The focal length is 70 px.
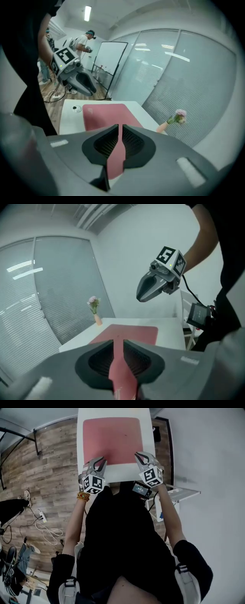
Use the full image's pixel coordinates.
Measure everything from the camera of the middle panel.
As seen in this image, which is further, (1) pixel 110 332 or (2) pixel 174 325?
(1) pixel 110 332

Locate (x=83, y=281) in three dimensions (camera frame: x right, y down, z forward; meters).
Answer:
(-0.605, -0.323, 0.907)

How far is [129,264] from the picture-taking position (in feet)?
3.314

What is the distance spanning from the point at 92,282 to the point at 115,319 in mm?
777

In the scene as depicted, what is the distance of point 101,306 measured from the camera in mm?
1131

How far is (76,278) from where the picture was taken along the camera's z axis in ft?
2.693

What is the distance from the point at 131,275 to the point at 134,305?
50.2 centimetres

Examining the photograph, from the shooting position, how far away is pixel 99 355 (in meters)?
0.060

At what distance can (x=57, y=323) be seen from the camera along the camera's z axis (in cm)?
56.1

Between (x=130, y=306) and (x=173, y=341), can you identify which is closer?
(x=173, y=341)

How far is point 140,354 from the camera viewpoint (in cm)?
6.0

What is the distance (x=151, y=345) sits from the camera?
0.068m

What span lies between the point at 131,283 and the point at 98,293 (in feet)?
1.976

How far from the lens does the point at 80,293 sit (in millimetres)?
856

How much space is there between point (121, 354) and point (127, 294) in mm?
966

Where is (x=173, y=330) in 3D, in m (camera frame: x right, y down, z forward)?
(0.275, 0.146, 0.288)

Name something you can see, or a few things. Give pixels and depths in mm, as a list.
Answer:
- flower (94, 309): 612 mm

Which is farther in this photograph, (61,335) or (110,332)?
(61,335)
